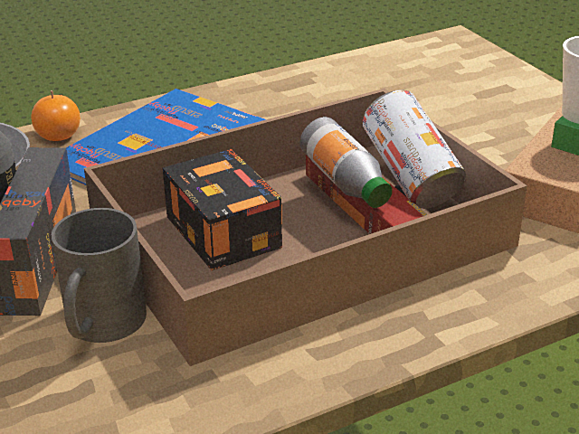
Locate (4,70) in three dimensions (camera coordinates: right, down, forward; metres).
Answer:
(-0.943, -0.487, 3.260)

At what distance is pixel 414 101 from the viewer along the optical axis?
1.07m

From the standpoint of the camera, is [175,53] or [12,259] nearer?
[12,259]

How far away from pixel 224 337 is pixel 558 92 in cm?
68.1

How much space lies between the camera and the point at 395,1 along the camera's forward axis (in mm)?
3744

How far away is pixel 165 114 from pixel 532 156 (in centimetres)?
47.4

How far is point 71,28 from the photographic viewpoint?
355.1 centimetres

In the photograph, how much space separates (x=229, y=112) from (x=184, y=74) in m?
1.98

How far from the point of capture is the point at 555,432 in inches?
73.72

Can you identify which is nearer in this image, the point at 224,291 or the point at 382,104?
the point at 224,291

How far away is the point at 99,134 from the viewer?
123.5cm

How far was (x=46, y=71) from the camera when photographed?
3245 mm

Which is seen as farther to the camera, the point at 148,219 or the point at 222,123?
the point at 222,123

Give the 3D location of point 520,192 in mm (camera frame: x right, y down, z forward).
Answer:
(235, -25, 999)

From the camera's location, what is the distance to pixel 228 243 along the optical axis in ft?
3.27

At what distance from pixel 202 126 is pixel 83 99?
191.9 centimetres

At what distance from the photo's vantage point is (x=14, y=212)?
0.94 m
